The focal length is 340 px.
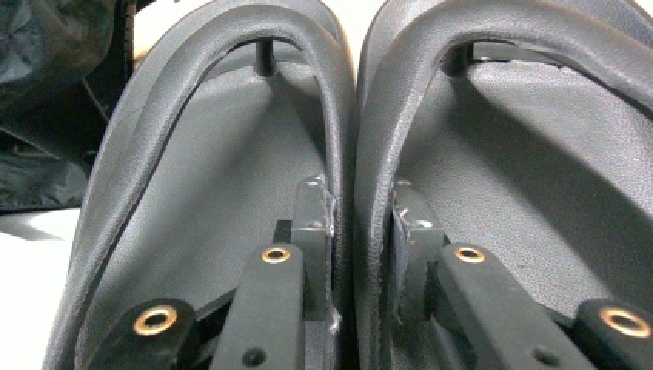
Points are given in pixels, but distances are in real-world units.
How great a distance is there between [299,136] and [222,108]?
5.1 centimetres

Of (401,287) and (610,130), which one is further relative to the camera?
(610,130)

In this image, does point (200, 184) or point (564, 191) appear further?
point (200, 184)

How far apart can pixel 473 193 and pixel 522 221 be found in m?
0.022

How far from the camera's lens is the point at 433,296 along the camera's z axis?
77mm

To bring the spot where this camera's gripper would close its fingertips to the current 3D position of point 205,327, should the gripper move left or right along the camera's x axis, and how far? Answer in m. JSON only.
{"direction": "left", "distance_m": 0.031}

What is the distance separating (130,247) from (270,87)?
0.112 metres

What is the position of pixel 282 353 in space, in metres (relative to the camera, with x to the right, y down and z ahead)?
(-0.006, 0.024, 0.048)

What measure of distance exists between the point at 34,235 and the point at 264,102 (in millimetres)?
264

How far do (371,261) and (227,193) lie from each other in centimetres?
10.5

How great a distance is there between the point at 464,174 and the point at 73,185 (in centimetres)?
34.7

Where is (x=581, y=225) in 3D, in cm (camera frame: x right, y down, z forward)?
(10.3, 1.7, 13.4)

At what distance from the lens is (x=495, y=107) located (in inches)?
6.75

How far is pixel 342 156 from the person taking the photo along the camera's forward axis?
0.353 ft

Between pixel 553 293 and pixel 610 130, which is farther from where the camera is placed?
pixel 610 130

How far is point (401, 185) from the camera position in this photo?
98mm

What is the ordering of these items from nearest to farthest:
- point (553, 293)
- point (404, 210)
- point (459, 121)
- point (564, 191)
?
1. point (404, 210)
2. point (553, 293)
3. point (564, 191)
4. point (459, 121)

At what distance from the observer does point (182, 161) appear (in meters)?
0.182

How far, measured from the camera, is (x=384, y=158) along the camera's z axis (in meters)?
0.091

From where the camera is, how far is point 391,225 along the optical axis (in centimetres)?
8.8

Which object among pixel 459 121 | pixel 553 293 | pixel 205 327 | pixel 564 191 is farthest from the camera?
pixel 459 121

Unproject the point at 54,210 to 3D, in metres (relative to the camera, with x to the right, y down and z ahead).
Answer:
(-0.251, 0.024, 0.307)

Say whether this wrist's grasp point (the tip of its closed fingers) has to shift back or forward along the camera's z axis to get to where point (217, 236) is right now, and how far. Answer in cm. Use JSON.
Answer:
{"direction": "forward", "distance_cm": 5.1}

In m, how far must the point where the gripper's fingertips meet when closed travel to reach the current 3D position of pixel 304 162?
0.062

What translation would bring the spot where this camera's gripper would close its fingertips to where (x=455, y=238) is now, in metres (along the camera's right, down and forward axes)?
(0.043, 0.015, 0.022)

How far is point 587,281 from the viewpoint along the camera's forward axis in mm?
121

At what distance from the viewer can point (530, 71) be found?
17.6cm
